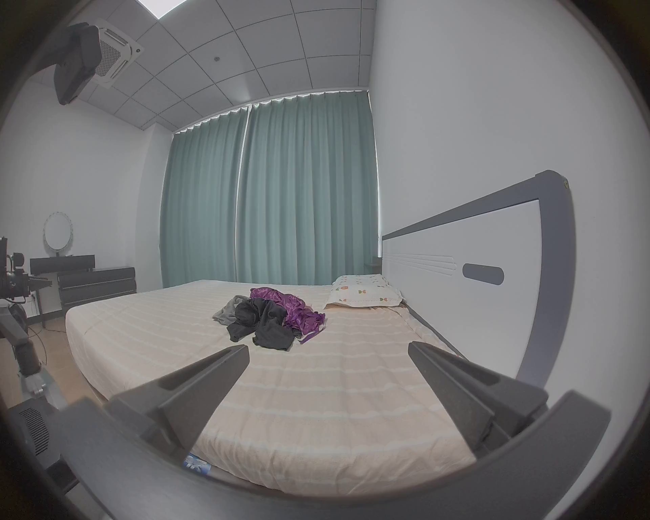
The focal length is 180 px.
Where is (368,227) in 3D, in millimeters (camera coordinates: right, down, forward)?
(490, -365, 1887)

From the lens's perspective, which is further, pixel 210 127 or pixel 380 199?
pixel 210 127

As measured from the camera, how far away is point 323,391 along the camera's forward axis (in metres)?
0.350

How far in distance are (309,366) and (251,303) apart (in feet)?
1.316

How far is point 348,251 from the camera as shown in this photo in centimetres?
195.0

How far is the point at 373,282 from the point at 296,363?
85.6cm

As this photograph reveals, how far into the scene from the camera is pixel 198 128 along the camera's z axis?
205.6 cm

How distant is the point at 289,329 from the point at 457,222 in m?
0.704

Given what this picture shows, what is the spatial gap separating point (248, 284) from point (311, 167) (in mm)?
1477

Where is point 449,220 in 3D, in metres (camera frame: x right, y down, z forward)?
(0.412, -0.131, 0.494)

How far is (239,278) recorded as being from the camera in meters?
2.064

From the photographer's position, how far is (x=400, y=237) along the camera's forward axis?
1.034 m

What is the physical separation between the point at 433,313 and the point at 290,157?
2.127 meters

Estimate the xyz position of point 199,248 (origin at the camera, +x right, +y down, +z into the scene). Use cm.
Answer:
(-175.6, -16.0, 213.5)

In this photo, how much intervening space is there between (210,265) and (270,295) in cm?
182.6

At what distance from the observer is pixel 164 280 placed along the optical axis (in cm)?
226.6

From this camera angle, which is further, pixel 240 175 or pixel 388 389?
pixel 240 175

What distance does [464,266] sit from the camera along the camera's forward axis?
41.5 cm

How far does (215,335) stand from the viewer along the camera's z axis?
1.915 ft

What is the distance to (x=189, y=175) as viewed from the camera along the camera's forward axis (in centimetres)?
210.2

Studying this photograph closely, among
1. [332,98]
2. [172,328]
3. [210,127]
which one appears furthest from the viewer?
[210,127]

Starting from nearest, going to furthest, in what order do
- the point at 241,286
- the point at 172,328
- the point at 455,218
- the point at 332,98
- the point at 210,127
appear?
the point at 455,218 → the point at 172,328 → the point at 241,286 → the point at 332,98 → the point at 210,127

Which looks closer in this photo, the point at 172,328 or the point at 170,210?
the point at 172,328
